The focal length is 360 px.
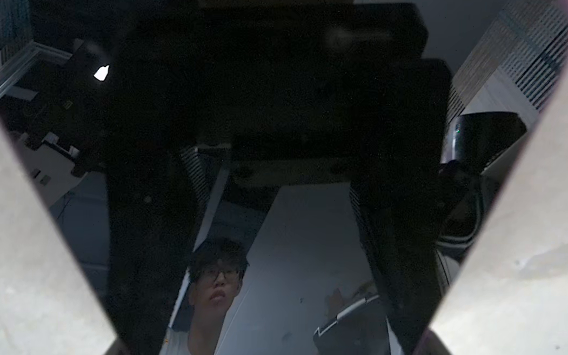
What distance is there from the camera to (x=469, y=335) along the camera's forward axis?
96mm

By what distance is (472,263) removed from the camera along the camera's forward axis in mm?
77

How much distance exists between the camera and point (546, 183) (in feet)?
0.211

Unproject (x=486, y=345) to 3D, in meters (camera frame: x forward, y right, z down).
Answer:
(0.100, 0.054, 0.041)

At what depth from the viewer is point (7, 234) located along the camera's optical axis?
0.067 meters

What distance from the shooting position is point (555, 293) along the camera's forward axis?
0.279 ft

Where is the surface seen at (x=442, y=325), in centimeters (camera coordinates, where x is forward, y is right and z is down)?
(9.2, 3.9, 3.4)

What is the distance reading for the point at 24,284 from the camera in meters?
0.076

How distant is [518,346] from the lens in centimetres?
10.1

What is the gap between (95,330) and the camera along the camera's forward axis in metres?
0.088

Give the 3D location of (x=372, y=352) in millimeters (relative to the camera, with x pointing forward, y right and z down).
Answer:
(94, 22, 40)

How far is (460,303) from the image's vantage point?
8.6 cm
